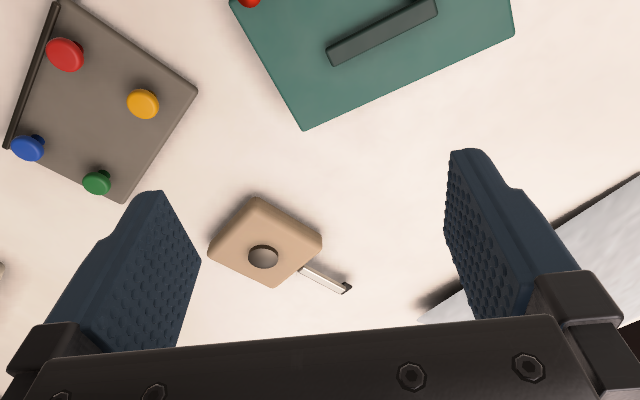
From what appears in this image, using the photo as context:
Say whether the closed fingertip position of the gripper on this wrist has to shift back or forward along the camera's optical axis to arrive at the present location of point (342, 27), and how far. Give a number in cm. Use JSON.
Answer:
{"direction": "forward", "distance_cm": 19.5}

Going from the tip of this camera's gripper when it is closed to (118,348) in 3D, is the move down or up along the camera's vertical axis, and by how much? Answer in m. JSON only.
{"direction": "down", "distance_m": 0.033}

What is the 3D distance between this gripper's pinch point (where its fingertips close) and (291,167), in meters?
0.360

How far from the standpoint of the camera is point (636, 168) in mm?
492

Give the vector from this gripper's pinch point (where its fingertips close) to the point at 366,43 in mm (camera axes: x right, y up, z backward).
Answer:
(44, 142, -190)

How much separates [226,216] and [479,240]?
479 millimetres

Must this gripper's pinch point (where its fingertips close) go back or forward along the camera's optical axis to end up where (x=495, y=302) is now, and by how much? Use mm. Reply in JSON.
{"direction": "back", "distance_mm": 42}

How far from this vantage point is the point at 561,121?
0.447m

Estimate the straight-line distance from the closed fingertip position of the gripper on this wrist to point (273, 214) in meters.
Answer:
0.381

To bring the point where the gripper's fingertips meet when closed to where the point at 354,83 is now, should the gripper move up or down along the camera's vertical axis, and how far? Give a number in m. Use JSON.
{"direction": "up", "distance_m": 0.118}

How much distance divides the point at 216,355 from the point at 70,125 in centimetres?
47.3

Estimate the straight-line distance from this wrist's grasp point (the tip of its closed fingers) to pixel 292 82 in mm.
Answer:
256

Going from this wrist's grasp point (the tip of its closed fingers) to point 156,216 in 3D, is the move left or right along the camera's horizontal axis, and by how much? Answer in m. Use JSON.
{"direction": "left", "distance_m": 0.049}

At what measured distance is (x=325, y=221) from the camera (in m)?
0.549

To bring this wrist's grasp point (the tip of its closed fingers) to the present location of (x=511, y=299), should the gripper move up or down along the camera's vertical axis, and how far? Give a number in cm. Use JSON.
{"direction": "down", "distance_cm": 1.8}

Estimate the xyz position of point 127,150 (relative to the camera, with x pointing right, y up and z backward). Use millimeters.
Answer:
(-239, 62, -454)

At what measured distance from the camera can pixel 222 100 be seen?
0.426 meters

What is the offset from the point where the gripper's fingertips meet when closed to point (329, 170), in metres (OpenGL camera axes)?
(0.016, 0.044, -0.359)

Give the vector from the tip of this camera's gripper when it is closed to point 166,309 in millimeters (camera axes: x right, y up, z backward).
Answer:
(-46, -31, 14)

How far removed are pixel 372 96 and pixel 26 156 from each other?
0.405 metres
